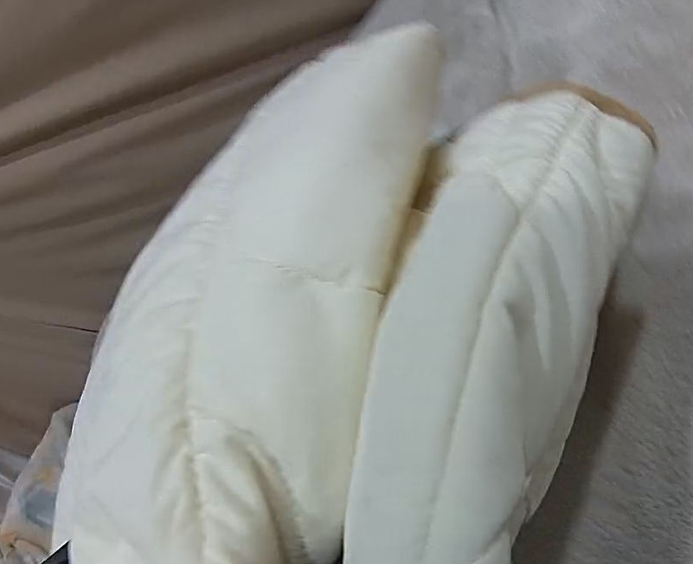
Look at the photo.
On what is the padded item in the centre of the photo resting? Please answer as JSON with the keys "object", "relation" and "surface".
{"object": "padded item", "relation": "on", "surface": "grey soft fabric"}
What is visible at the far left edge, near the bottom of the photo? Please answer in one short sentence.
It is a pale piece of material with a faint coloured pattern.
How far does the jacket at (319, 336) lie from the point of view of this shot in inches? A rough figure will do. Return JSON.
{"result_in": 4}
Depth of pixel (69, 87) from the viewer in inches? A rough figure will do. Return JSON.
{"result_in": 20}
Can you tell how far pixel (157, 160) is from the camera in inches? A rough figure will do. Return JSON.
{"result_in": 24}
Compute the norm of the vector from the jacket at (319, 336) to pixel (209, 130). (in inches) A rough figure will do. Return JSON.
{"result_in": 22}
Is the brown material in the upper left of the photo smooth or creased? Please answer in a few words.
Creased, with visible folds.
